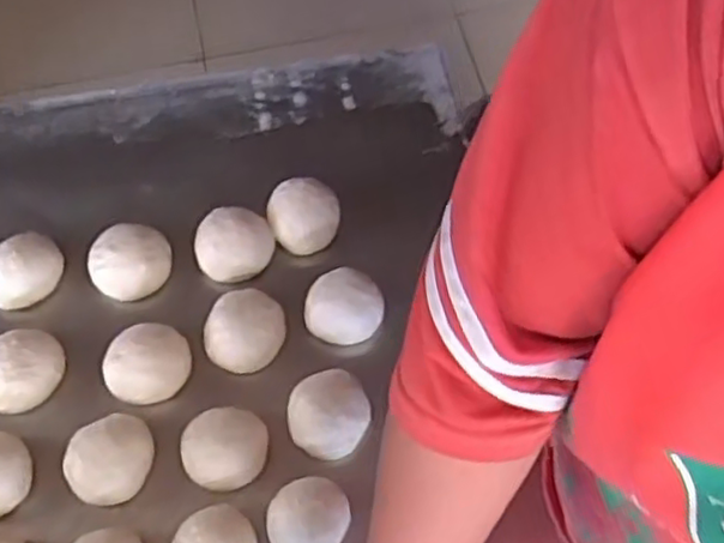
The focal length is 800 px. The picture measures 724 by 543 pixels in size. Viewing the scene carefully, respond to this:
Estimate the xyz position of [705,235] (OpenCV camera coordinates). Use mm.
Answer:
(110, -12, 256)

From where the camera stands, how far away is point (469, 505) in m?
0.457

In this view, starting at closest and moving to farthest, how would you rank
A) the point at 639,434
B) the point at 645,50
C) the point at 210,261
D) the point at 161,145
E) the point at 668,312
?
the point at 645,50
the point at 668,312
the point at 639,434
the point at 210,261
the point at 161,145

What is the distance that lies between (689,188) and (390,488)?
26.2 cm

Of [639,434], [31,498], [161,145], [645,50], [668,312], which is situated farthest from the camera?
[161,145]

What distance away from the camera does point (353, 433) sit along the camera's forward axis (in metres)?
0.661

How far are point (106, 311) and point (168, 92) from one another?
251 millimetres

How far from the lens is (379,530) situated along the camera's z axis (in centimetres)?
45.7

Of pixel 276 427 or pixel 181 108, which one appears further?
pixel 181 108

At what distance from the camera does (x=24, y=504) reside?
0.668 metres

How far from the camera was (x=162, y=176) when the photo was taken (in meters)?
0.800

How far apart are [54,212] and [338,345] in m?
0.305

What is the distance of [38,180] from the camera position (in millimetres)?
798

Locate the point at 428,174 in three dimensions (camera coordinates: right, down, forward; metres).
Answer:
(0.067, -0.098, 0.811)

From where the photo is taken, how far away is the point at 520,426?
1.339 feet

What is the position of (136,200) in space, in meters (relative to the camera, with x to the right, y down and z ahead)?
(-0.222, -0.069, 0.793)

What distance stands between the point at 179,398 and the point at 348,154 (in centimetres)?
29.7

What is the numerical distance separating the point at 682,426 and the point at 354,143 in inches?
22.95

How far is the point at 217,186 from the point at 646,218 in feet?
1.830

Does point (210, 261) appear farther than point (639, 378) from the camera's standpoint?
Yes

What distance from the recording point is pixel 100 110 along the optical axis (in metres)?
0.851

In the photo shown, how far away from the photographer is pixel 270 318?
0.706 metres

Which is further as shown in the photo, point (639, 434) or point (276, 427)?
point (276, 427)
